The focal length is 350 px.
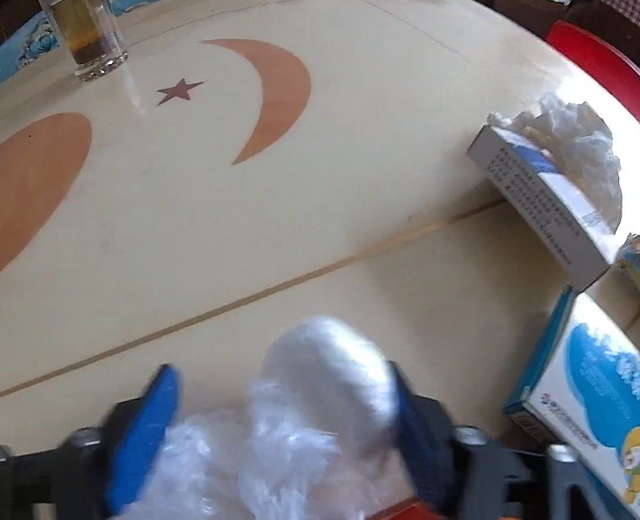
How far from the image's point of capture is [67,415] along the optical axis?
0.11m

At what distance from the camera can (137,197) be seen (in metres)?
0.17

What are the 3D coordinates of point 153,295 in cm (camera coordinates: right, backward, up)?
(-7.4, -14.2, -1.5)

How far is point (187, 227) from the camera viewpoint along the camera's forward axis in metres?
0.16

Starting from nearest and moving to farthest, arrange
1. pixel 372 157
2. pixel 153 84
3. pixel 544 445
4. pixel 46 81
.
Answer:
pixel 544 445 → pixel 372 157 → pixel 153 84 → pixel 46 81

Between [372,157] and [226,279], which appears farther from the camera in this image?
[372,157]

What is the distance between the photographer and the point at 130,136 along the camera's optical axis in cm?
20.2

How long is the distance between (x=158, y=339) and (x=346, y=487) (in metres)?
0.10

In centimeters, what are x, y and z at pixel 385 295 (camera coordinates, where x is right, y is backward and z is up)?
(2.7, -14.3, -1.5)

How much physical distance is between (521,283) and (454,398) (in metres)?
0.07

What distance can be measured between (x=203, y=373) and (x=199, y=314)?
2.5 cm

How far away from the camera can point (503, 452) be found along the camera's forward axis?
0.07 metres

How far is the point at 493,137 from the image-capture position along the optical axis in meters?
0.14

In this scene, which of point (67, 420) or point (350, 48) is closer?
point (67, 420)

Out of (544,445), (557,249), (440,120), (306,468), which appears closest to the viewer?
(306,468)

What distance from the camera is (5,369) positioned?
0.12m

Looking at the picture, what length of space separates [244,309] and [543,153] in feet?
0.61

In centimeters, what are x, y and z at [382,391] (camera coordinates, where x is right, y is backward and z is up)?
(1.8, -9.0, -3.6)

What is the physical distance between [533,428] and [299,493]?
9.1 centimetres

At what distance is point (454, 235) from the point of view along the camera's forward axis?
0.521 feet

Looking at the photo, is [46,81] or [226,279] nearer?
[226,279]

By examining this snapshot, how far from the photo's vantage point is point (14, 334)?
128 millimetres

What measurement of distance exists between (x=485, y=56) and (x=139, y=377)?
37.6 centimetres
